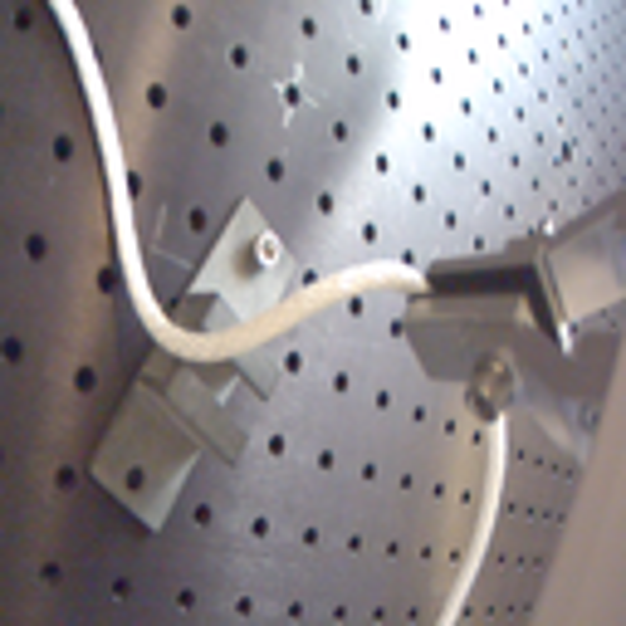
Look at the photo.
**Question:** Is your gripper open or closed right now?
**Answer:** I can't tell from this view, because no pair of gripper fingers is clearly visible.

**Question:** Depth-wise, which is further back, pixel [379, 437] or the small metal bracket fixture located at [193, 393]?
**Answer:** pixel [379, 437]

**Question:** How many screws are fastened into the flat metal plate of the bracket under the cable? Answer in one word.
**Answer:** One

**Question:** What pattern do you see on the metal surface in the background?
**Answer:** It has a regular grid of small dark round holes.

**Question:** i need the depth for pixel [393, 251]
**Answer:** 227 millimeters

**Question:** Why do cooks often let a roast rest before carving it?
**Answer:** Resting helps the meat keep more of its juices when it is cut.

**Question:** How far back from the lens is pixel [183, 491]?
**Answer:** 171 millimeters

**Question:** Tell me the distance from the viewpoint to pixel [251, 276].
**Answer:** 181 millimeters

